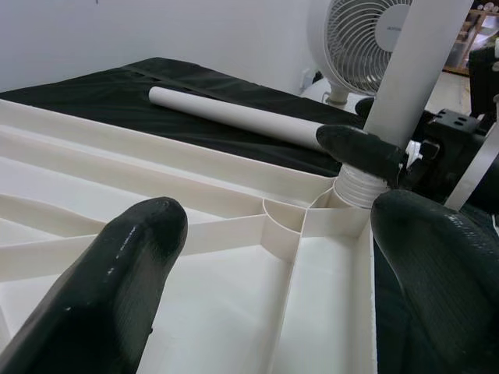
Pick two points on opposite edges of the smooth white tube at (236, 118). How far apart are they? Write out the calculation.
Physical size ≈ 2.9 cm
Edge pixels: (235, 126), (240, 105)
Apparent size = √((240 - 235)² + (126 - 105)²) = 22 px
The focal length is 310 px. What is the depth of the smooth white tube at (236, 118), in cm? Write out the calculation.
Distance from the camera = focal length · physical size / apparent size = 310 · 2.9 / 22 = 40.9 cm
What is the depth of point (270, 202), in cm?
25.6
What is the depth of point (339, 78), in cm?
61.6
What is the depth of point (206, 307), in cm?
19.4
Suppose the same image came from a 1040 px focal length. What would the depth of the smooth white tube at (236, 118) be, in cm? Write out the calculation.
Distance from the camera = focal length · physical size / apparent size = 1040 · 2.9 / 22 = 137.1 cm
